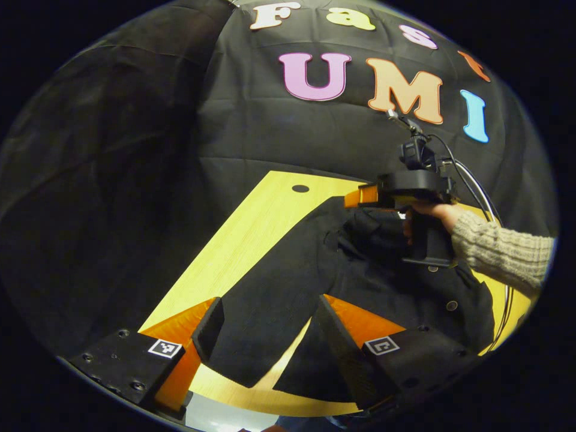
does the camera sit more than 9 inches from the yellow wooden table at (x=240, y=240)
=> Yes.
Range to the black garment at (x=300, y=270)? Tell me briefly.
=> The camera is 10.3 inches from the black garment at (x=300, y=270).
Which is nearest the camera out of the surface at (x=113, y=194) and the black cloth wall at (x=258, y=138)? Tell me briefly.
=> The surface at (x=113, y=194) is the nearer one.
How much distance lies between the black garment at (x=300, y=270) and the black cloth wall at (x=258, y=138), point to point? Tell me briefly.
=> Approximately 28.8 inches.
